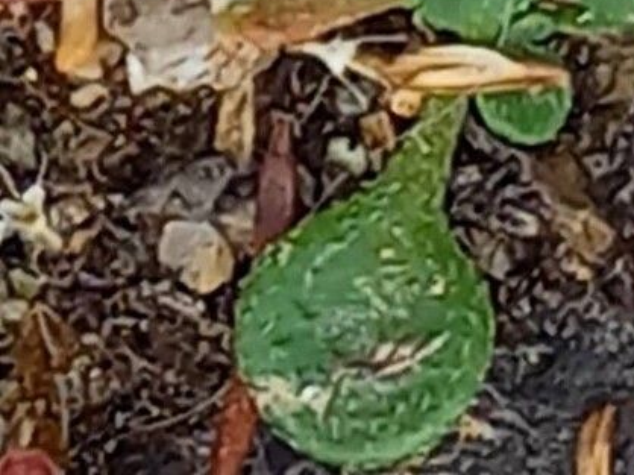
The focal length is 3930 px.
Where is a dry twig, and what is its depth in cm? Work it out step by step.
Position in the image: (264, 232)
Edge pixels: (228, 472), (288, 120)
Size in pixels = √((288 - 228)² + (472 - 120)²) = 357 px
Actual size ≈ 1.1 cm
Depth = focal length · actual size / size in pixels = 3930 · 1.1 / 357 = 12.1 cm
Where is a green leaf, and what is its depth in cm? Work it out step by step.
Position in the image: (369, 316)
Edge pixels: (323, 462), (442, 100)
Size in pixels = √((442 - 323)² + (462 - 100)²) = 381 px
Actual size ≈ 1.1 cm
Depth = focal length · actual size / size in pixels = 3930 · 1.1 / 381 = 11.3 cm
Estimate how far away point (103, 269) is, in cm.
11.8
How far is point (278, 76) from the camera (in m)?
0.117
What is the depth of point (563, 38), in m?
0.115
